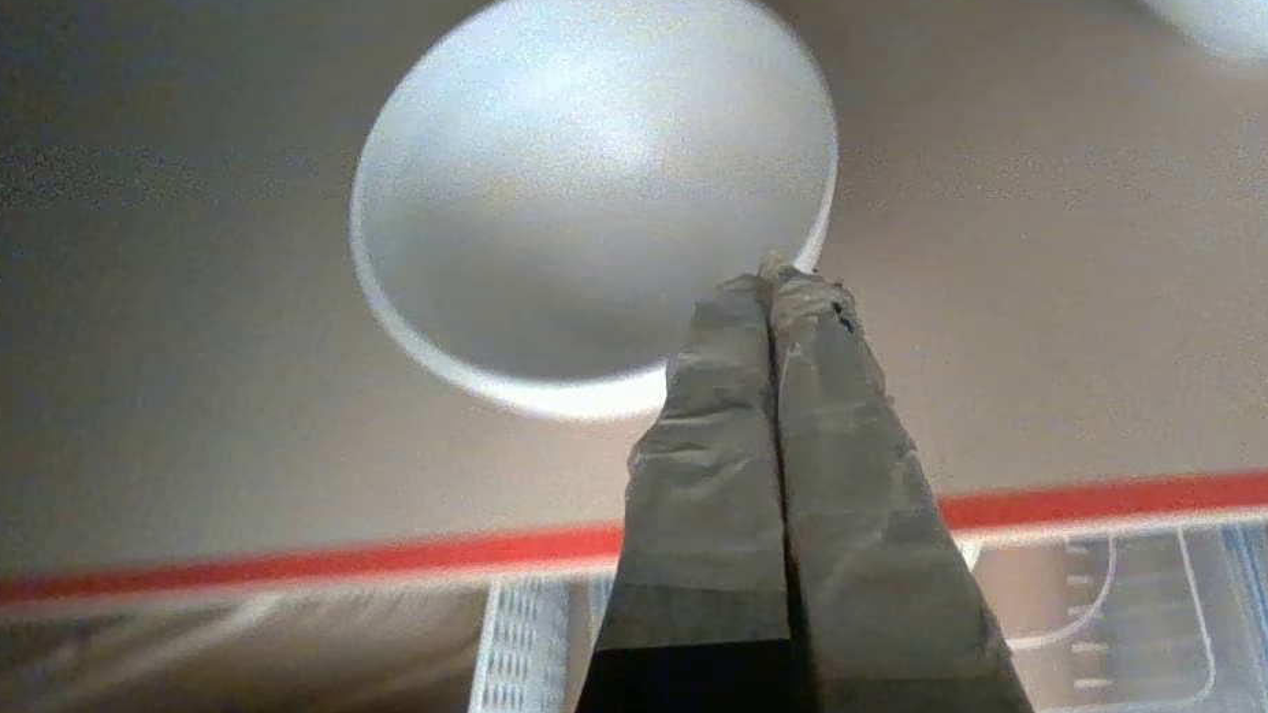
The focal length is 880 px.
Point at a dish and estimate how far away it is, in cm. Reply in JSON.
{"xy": [597, 179], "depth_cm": 26.3}
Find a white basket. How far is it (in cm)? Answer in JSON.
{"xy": [361, 698], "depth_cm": 46.0}
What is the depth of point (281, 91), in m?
0.325
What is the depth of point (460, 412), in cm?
26.2
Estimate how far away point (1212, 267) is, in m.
0.240
